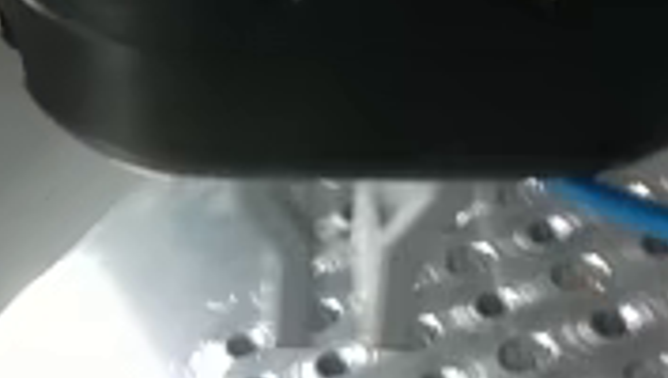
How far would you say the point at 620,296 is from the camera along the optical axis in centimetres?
18.2

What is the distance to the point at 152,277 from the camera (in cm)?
22.8

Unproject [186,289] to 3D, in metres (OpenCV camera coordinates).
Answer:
(-0.029, 0.019, 0.221)

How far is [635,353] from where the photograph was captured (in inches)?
6.74

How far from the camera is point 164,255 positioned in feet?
0.765

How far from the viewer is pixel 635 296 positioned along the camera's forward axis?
0.181 meters

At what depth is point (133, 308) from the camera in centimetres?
22.1

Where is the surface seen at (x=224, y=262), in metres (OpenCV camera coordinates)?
(-0.022, 0.014, 0.225)

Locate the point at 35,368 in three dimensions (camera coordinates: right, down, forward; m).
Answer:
(-0.057, 0.034, 0.213)

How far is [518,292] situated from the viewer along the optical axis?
0.626ft

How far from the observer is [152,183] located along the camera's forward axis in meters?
0.260

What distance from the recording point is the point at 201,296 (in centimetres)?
21.7
